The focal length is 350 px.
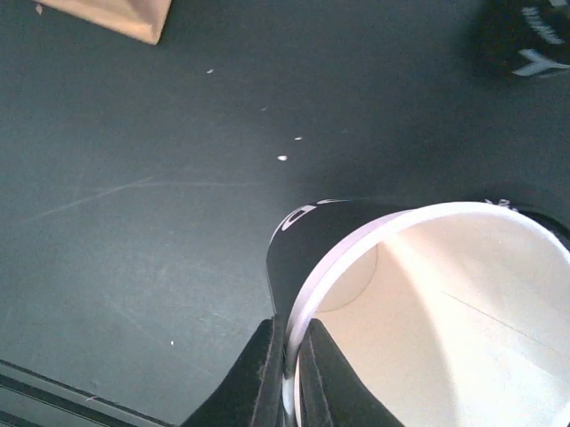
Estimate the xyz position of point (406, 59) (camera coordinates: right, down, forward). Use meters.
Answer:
(0.085, -0.106, 0.235)

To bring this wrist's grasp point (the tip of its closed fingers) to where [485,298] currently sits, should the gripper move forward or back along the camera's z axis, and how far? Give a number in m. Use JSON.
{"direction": "forward", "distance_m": 0.024}

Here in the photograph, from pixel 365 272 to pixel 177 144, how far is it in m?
0.16

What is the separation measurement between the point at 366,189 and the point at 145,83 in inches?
6.90

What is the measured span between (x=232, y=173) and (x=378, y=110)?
11.1 centimetres

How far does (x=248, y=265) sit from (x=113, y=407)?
0.529 ft

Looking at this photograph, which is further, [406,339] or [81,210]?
[81,210]

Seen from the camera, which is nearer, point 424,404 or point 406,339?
point 424,404

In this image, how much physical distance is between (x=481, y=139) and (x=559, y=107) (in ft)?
0.18

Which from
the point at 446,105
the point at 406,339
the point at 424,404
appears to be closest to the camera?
the point at 424,404

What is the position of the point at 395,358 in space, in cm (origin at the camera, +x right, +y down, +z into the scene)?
(4.6, 5.8, 14.1)

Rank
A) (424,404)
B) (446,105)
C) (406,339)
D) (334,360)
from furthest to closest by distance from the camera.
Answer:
(446,105), (406,339), (424,404), (334,360)

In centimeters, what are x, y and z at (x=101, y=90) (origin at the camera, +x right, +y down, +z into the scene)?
(-13.1, -9.1, 25.2)

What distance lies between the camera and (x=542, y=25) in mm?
160

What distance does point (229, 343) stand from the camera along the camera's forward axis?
0.26 meters

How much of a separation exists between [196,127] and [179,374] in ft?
0.61

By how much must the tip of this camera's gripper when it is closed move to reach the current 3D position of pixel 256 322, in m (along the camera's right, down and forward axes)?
(-0.021, 0.047, 0.163)

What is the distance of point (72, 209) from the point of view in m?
0.26

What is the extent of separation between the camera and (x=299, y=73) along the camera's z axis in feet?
0.79

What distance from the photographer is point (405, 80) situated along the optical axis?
0.24 metres

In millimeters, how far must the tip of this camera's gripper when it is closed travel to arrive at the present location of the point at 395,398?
60

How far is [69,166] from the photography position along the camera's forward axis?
25.9cm

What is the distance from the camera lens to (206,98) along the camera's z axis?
0.811ft

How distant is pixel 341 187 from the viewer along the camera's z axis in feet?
0.81

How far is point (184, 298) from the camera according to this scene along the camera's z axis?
0.857 feet

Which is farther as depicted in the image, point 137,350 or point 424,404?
point 137,350

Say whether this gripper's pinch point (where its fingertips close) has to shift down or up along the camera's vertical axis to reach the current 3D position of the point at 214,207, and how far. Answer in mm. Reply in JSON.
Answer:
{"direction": "up", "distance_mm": 38}
